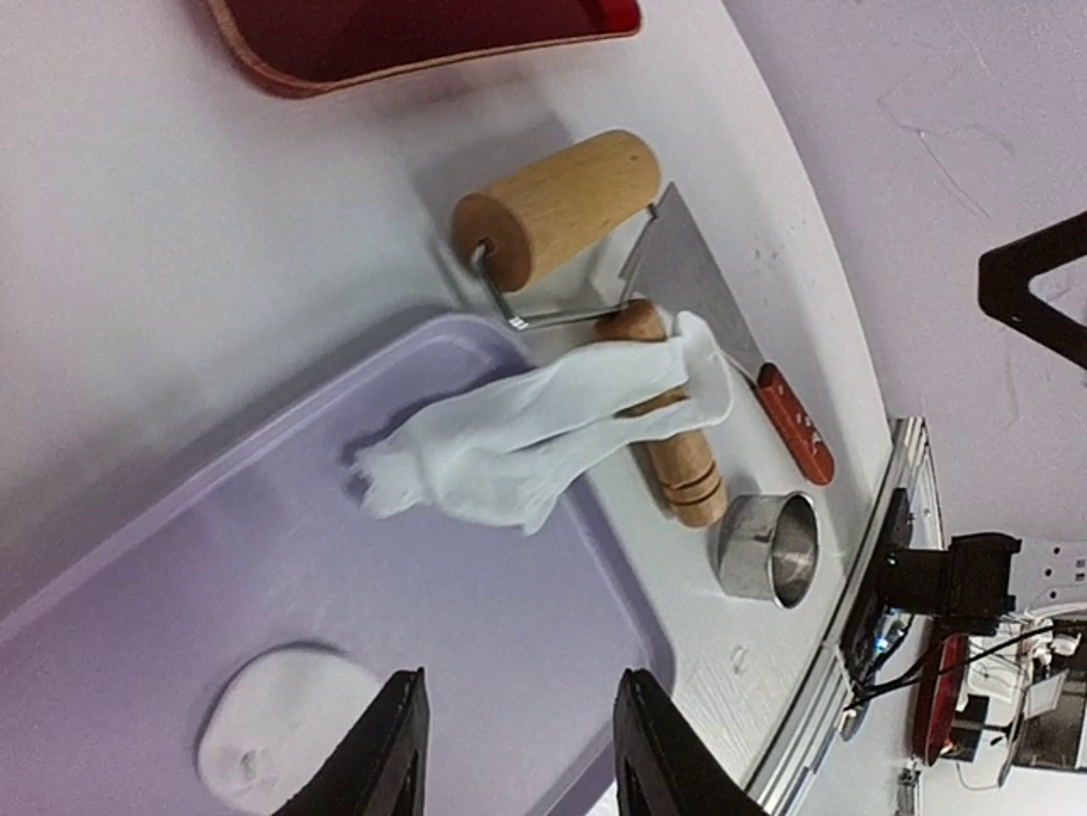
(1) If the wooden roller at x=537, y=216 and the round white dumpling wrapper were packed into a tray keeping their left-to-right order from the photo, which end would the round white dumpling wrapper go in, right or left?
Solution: Left
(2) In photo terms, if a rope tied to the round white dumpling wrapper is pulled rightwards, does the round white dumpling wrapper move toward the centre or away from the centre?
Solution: Toward the centre
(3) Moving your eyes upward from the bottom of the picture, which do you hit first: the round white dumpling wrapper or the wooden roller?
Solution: The round white dumpling wrapper
